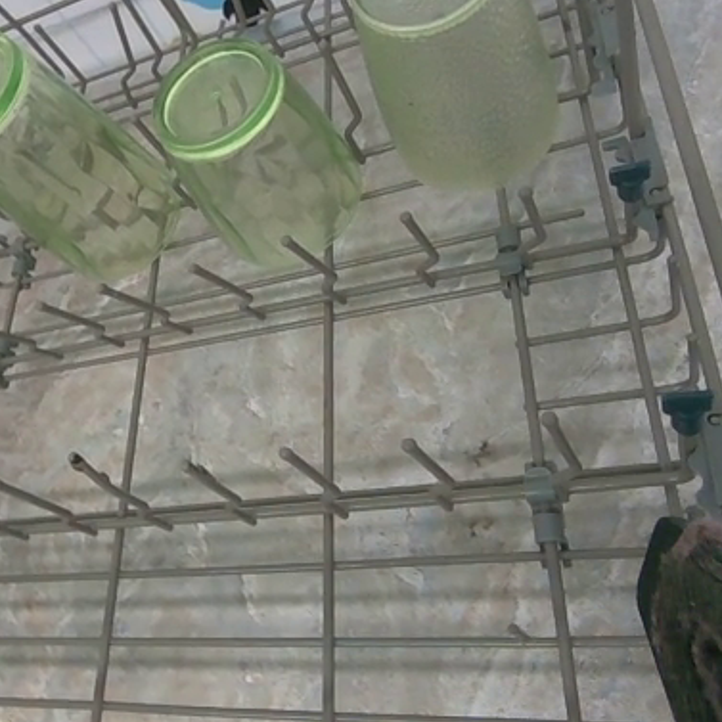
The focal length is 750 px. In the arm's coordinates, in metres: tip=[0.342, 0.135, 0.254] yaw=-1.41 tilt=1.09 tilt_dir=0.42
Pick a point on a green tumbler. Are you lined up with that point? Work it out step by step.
Green tumbler: at (43, 154)
Where the gripper would land if it went straight down: (560, 699)
Offset right in the image ≈ -0.165 m
Offset up in the image ≈ 0.218 m
Image right, in the arm's axes = (cos(yaw), sin(yaw)) = (cos(-1.41), sin(-1.41)) = (0.160, -0.987)
Image up, in the arm's axes = (-sin(yaw), cos(yaw)) = (0.987, 0.160)
Move = offset right · image right + offset up · image up = -0.165 · (0.160, -0.987) + 0.218 · (0.987, 0.160) = (0.189, 0.198) m
Target = tip + move = (0.342, 0.135) + (0.189, 0.198) = (0.531, 0.333) m
Distance to move = √(0.189² + 0.198²) = 0.274 m
Lined up (within 0.02 m)? 0.274 ≥ 0.02, so no
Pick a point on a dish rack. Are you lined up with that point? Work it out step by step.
Dish rack: at (190, 439)
Where the gripper would land if it went straight down: (560, 699)
Offset right in the image ≈ -0.168 m
Offset up in the image ≈ 0.132 m
Image right, in the arm's axes = (cos(yaw), sin(yaw)) = (cos(-1.41), sin(-1.41)) = (0.160, -0.987)
Image up, in the arm's axes = (-sin(yaw), cos(yaw)) = (0.987, 0.160)
Move = offset right · image right + offset up · image up = -0.168 · (0.160, -0.987) + 0.132 · (0.987, 0.160) = (0.103, 0.187) m
Target = tip + move = (0.342, 0.135) + (0.103, 0.187) = (0.445, 0.322) m
Distance to move = √(0.103² + 0.187²) = 0.213 m
Lined up (within 0.02 m)? 0.213 ≥ 0.02, so no
